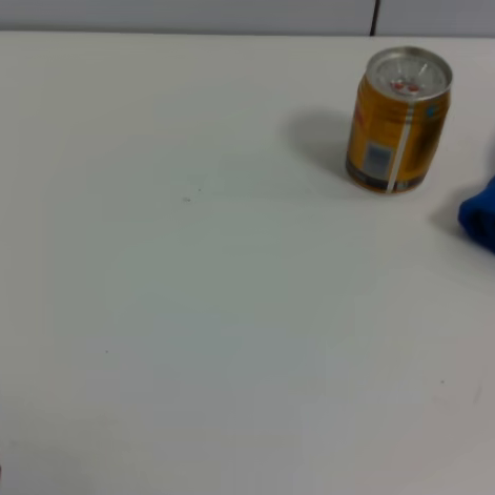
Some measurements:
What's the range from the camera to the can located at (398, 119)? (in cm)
Approximately 44.9 cm.
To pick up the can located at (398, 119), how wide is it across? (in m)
Approximately 0.064 m.
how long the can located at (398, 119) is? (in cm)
Approximately 10.9 cm.
